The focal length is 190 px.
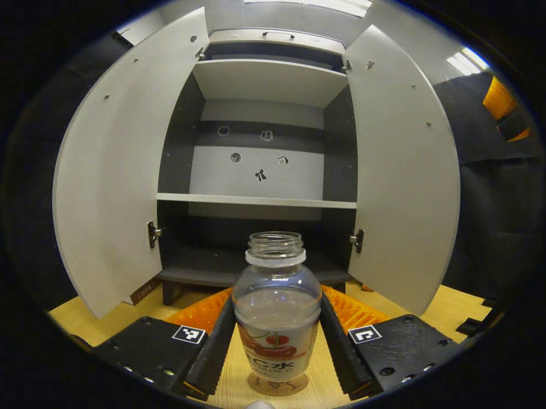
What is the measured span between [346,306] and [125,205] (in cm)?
31.4

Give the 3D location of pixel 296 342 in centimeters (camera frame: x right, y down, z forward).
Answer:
(1.3, 10.0, 8.5)

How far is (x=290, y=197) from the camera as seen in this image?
65.2cm

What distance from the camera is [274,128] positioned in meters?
0.61

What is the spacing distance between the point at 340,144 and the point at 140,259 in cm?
59.7

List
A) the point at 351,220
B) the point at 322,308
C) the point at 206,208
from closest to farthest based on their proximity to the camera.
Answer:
the point at 322,308 < the point at 351,220 < the point at 206,208

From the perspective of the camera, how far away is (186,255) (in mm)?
471

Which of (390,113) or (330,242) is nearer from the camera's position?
(390,113)

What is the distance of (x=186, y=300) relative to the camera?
1.335 ft

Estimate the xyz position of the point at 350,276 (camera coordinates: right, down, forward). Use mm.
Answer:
(183, 196, 378)

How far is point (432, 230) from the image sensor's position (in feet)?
0.60

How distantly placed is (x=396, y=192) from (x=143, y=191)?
45.0 centimetres

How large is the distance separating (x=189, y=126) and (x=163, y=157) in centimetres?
20.3

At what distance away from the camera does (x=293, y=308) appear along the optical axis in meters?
0.09

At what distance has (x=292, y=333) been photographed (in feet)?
0.27

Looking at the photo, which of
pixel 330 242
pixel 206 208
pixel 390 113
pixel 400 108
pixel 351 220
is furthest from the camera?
pixel 206 208

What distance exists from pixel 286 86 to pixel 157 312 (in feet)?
2.76

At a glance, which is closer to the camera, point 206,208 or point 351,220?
point 351,220

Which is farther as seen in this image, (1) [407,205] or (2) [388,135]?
(2) [388,135]

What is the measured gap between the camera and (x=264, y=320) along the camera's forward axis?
86 mm

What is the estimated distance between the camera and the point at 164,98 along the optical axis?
0.851 feet

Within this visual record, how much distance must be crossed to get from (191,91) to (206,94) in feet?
0.44

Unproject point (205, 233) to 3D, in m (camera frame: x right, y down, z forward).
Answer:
(-0.232, 0.109, 0.590)
